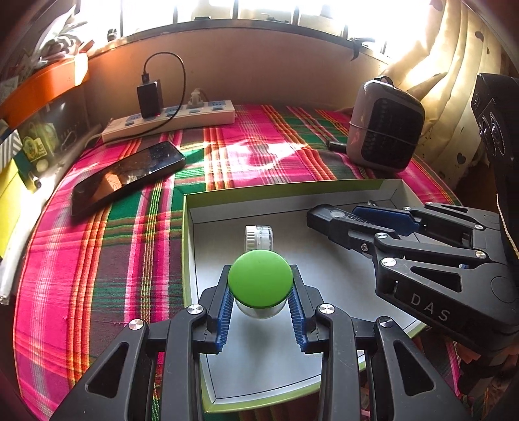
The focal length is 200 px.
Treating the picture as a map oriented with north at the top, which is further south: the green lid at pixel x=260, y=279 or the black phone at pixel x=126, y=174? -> The green lid
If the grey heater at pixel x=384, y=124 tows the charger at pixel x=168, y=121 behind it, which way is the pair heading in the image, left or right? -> Right
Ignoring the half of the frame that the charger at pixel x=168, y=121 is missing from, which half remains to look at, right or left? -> Left
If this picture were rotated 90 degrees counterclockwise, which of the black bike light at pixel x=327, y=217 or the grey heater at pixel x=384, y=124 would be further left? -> The grey heater
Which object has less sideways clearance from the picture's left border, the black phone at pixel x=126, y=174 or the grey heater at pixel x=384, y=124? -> The black phone
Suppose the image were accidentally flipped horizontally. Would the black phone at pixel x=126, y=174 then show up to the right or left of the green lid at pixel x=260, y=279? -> Right
